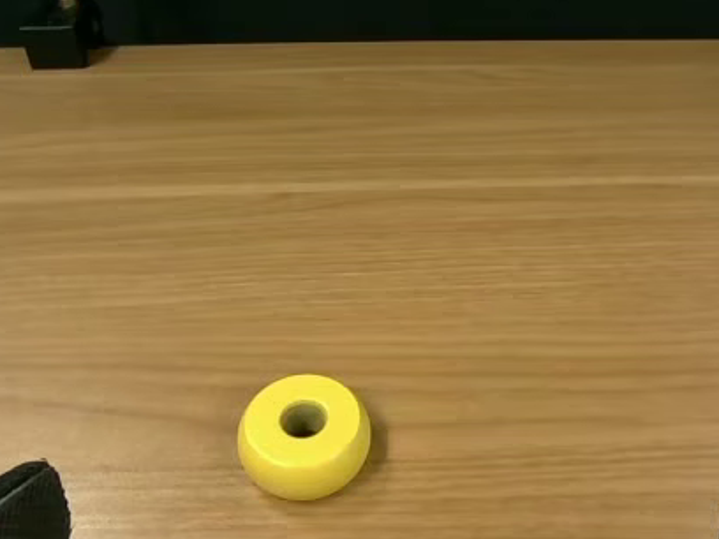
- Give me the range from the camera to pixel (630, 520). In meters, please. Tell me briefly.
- From where the picture was taken, pixel (630, 520) is about 0.240 m away.
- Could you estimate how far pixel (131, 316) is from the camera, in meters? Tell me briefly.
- The range from the camera to pixel (131, 316) is 0.329 m.
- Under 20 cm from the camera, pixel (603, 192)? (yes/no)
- no
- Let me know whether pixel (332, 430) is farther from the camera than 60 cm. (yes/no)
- no
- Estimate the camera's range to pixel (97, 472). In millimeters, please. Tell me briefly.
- The distance from the camera to pixel (97, 472) is 263 mm.
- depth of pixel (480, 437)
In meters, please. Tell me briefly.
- Seen from the camera, pixel (480, 437) lies at a depth of 0.270 m.
